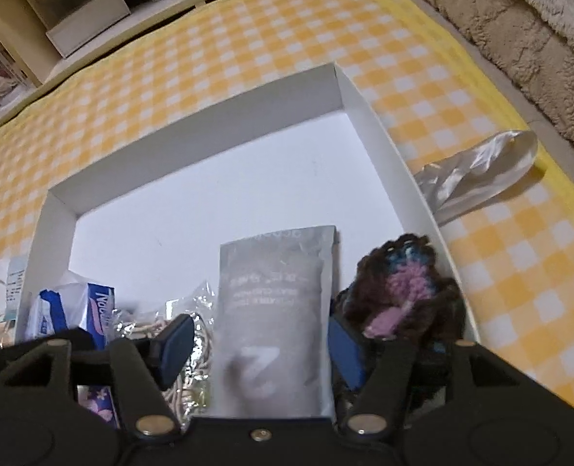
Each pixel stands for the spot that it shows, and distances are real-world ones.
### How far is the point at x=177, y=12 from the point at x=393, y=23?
roughly 38.6 centimetres

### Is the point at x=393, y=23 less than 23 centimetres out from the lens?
no

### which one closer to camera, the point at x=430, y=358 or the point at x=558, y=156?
the point at x=430, y=358

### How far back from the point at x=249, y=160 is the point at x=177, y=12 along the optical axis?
roughly 21.7 centimetres

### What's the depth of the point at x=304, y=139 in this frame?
roughly 30.6 centimetres

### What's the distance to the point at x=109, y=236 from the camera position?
roughly 31.8 centimetres

